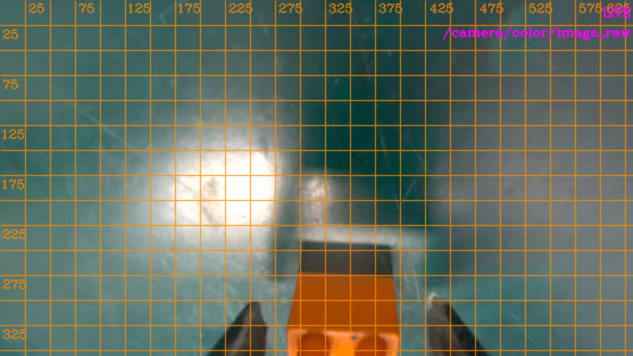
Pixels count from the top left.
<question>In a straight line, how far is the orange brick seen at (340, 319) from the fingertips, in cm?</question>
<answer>It's 0.8 centimetres.</answer>
